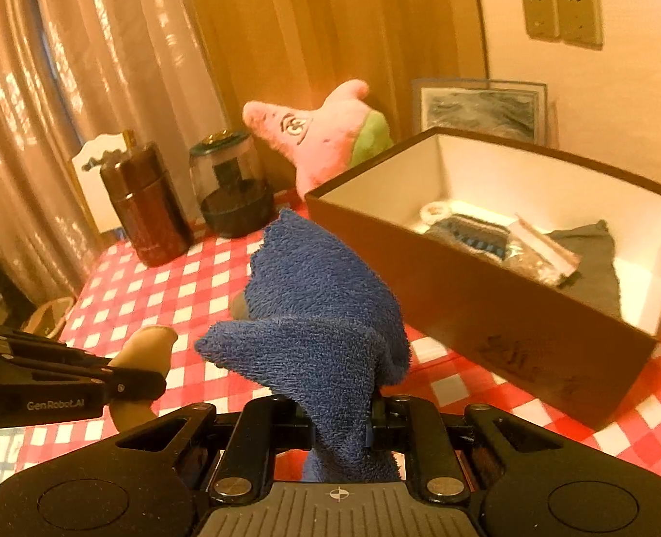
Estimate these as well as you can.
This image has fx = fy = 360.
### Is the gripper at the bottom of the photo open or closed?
Closed on a blue cloth

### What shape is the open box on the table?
The open box is rectangular.

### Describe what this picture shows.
A gripper holds a blue cloth over a table with a red and white checkered tablecloth, with an open brown box, a pink plush toy, a dark bottle and a clear container with a dark lid nearby, and part of another gripper at the left.

### Along the viewing direction, how far away is the grey cloth at (591, 255)?
The depth is 33.6 cm.

